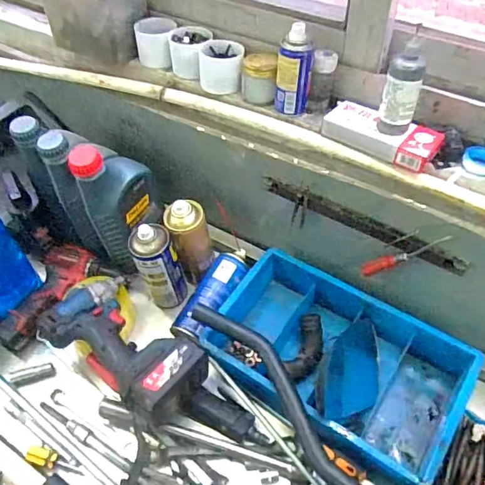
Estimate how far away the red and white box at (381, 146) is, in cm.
59.2
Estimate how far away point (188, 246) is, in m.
0.745
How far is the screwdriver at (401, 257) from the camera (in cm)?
63.1
